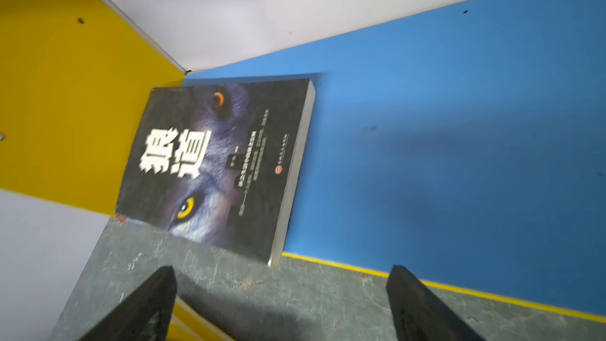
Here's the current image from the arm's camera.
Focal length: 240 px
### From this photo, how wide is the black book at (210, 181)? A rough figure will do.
I'd say 14 cm.

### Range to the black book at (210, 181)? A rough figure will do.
About 21 cm from the camera.

